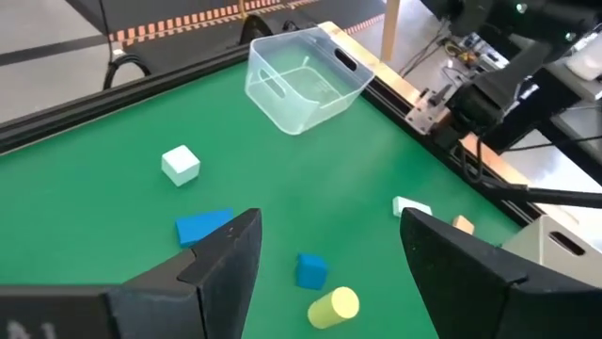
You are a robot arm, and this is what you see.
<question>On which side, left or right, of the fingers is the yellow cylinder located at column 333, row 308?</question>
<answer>right</answer>
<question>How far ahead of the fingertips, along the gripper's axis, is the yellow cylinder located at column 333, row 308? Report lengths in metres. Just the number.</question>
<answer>0.128</answer>
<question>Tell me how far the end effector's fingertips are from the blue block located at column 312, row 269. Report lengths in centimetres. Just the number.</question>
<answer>25.3</answer>
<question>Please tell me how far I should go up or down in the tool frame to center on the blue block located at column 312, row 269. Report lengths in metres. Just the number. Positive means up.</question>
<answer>-0.167</answer>
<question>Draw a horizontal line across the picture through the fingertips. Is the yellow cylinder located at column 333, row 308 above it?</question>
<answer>no</answer>
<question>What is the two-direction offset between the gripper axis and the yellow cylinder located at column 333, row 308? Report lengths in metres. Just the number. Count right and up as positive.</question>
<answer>[0.018, -0.162]</answer>
